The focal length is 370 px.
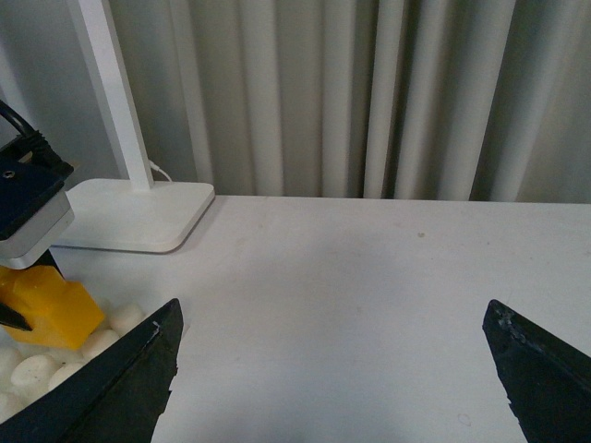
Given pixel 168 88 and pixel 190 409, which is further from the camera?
pixel 168 88

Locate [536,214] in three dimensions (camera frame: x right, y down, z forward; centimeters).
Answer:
(31.7, -1.5, 48.2)

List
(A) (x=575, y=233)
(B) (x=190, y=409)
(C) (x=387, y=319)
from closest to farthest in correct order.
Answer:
1. (B) (x=190, y=409)
2. (C) (x=387, y=319)
3. (A) (x=575, y=233)

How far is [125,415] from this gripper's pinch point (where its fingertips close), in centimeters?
5.3

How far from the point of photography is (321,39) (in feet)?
1.560

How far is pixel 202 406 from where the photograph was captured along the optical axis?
260 millimetres

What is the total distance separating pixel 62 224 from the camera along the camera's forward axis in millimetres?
215

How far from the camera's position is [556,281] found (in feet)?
1.204

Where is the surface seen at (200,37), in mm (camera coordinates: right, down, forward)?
(-127, -252, 487)

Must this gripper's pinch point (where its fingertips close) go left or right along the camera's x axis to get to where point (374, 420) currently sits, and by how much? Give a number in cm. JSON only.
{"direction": "right", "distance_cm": 4.6}

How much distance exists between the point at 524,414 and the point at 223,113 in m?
0.532

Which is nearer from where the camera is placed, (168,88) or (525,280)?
(525,280)

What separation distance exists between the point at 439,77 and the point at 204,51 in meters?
0.315

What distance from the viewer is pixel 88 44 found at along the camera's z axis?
495 millimetres

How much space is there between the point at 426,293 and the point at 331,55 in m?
0.320

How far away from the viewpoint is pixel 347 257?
1.348 feet

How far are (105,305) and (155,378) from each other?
10.77 inches

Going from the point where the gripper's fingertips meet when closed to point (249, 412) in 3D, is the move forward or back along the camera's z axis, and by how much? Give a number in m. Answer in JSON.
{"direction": "forward", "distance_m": 0.155}

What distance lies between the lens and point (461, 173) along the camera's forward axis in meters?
0.516

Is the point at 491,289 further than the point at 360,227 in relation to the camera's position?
No

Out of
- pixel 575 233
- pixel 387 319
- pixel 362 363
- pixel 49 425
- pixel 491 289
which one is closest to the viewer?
pixel 49 425

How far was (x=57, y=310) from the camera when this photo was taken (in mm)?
231

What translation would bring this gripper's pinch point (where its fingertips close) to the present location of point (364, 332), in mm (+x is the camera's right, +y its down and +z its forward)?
(51, 69, 216)

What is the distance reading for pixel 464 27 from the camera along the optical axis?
0.449m

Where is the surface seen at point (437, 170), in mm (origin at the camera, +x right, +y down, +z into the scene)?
(211, -83, 549)

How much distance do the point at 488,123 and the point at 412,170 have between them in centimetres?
12.7

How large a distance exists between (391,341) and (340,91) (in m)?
0.333
